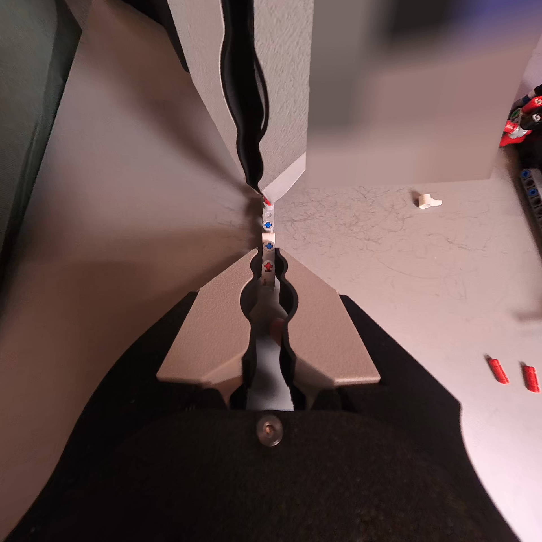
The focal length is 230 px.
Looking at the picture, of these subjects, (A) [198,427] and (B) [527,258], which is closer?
(A) [198,427]

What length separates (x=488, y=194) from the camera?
0.181 m

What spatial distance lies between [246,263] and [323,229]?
78 millimetres

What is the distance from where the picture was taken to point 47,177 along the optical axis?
0.163m

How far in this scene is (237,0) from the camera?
0.064 meters

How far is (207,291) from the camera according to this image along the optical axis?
96 mm

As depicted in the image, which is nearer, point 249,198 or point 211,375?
point 211,375

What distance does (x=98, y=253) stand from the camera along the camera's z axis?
153 millimetres

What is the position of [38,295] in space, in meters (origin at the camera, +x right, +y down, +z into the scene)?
(-0.148, 0.016, 0.145)

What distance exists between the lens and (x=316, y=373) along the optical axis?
66mm

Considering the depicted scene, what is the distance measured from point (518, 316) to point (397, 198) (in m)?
0.117

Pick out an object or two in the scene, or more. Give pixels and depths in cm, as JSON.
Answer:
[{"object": "white table", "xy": [381, 249], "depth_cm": 16.6}, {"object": "white beam", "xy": [268, 264], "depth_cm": 13.9}, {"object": "small white connector", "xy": [425, 202], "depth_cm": 16.8}]

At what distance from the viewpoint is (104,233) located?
156 mm

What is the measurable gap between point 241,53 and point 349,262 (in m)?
0.127

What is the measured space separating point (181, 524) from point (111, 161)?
0.207 metres

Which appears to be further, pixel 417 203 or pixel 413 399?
pixel 417 203

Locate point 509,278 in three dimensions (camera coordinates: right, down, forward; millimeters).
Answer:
(174, 5, 166)

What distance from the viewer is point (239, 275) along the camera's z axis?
0.105 metres
